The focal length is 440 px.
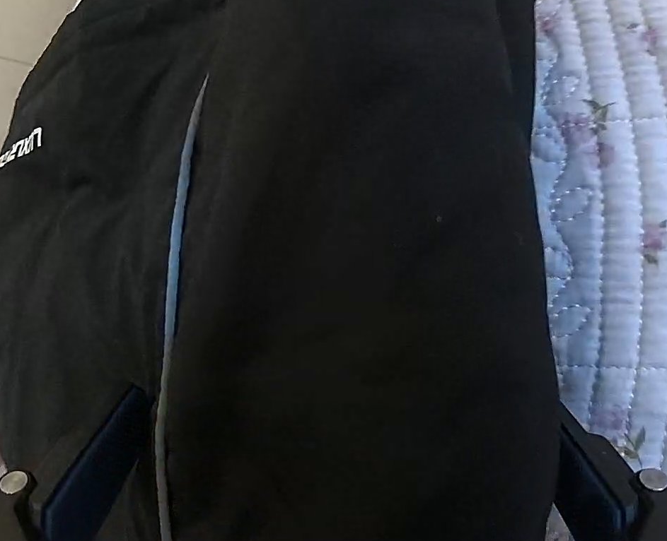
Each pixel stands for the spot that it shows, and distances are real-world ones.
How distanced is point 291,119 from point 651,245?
94 millimetres

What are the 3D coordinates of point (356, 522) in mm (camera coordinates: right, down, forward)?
(5, 51, 78)

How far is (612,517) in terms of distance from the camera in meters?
0.062

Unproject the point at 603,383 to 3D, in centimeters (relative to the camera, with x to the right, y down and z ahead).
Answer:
(7.1, 3.0, 9.6)

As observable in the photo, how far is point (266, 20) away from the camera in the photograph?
9.2 centimetres

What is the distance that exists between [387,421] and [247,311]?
0.035 meters

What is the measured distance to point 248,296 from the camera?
0.087 m

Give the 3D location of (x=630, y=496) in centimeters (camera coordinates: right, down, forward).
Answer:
(5.8, 4.5, 6.3)

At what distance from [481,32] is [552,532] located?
0.446ft

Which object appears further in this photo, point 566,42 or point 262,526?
point 566,42

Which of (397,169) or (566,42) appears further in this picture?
(566,42)

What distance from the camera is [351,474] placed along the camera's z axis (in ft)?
0.263

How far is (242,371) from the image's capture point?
0.290 ft

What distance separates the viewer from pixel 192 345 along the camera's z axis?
3.52 inches

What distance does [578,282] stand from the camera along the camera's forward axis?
104 millimetres

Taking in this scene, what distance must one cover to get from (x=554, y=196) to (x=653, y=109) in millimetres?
40

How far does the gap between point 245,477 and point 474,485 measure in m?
0.049

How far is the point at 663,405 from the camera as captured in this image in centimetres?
8.4

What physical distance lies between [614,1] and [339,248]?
0.116m

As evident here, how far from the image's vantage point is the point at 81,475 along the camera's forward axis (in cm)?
7.6
